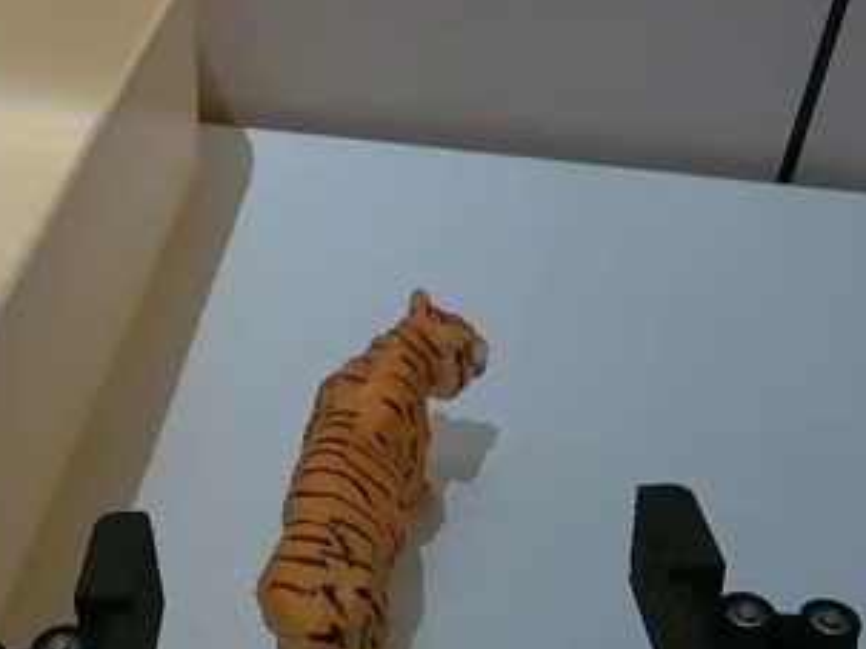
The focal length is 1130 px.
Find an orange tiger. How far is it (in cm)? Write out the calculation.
Position in the image: (358, 510)
Edge pixels: (284, 511), (400, 551)
Apparent span = sqrt((400 - 284)^2 + (551 - 511)^2) = 123 px
True span ≈ 2.4 cm
Depth = focal length * true span / apparent span = 1130 * 2.4 / 123 = 22.0 cm
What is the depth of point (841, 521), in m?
0.279
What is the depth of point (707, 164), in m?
0.376
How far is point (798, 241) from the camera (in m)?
0.347
